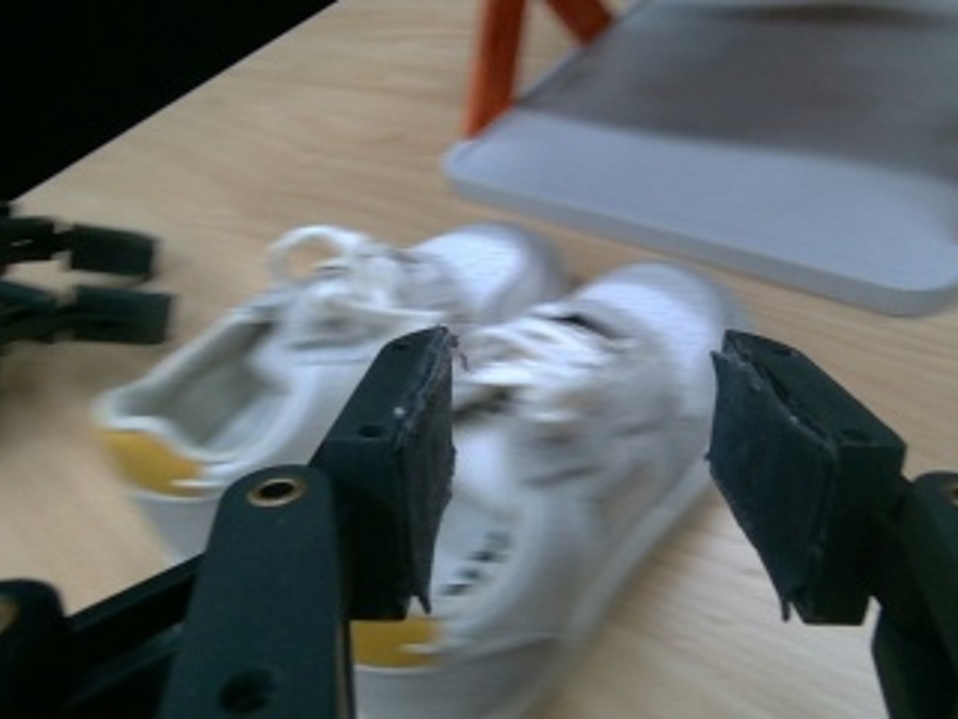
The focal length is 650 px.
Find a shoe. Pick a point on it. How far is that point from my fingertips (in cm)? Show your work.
Where the fingertips would meet: at (583, 397), depth ≈ 11.2 cm
Shoe: at (232, 411), depth ≈ 21.5 cm
Ahead = object depth − fingertip depth = 21.5 − 11.2 = 10.3 cm
Right of the fingertips ≈ -10.8 cm
Down from the fingertips ≈ 1.1 cm
Straight-line distance = √(ahead² + right² + down²) = √(10.3² + (-10.8)² + 1.1²) = 15.0 cm
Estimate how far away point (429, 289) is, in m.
0.20
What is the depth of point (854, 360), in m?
0.21
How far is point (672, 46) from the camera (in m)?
0.37
